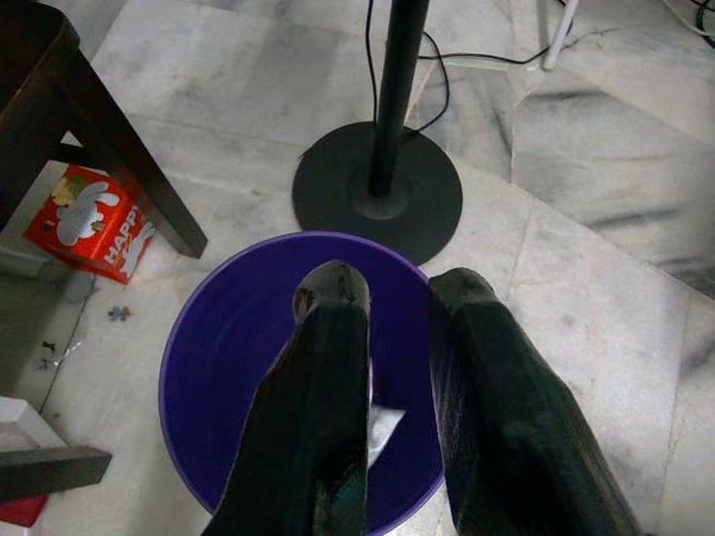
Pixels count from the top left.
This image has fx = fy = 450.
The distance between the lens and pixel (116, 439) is 65 cm.
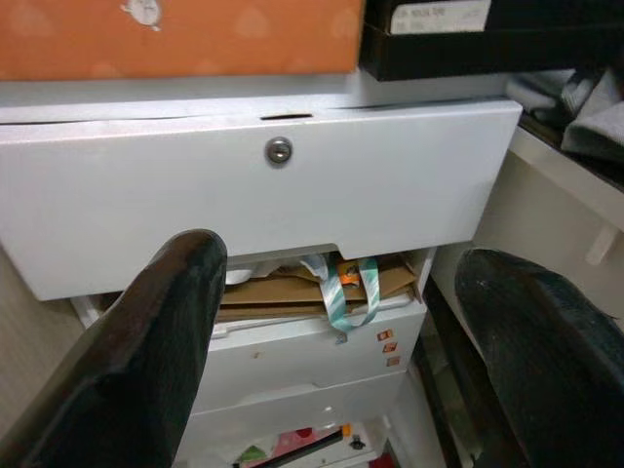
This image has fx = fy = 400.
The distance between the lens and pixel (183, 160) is 28 cm.
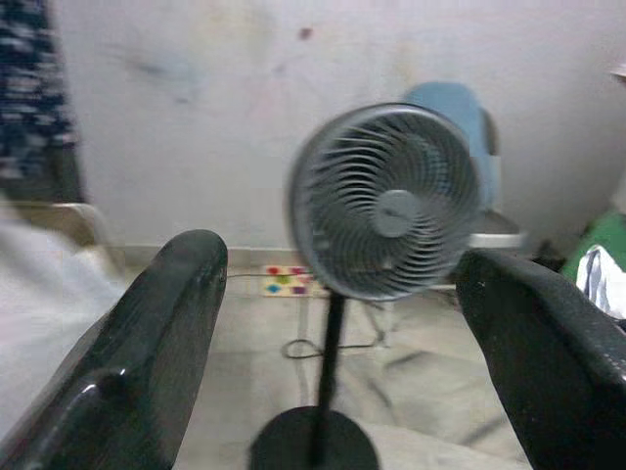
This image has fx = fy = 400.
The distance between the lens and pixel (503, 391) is 8 cm.
